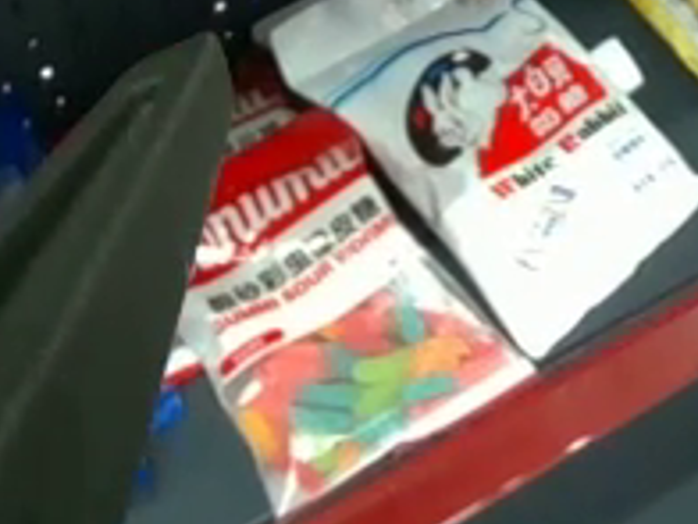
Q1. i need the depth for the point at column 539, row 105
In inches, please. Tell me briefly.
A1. It's about 22.8 in away.

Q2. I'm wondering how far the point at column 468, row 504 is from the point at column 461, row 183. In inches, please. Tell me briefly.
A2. ~5.8 in

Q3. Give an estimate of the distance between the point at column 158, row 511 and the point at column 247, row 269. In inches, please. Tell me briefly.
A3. My estimate is 4.2 in.

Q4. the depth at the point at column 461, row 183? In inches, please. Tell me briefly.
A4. Maybe 22.1 in.

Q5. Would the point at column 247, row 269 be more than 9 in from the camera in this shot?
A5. yes

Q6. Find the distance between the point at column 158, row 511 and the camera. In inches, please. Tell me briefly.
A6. The depth is 20.5 in.

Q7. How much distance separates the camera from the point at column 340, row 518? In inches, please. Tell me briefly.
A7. Roughly 20.4 in.

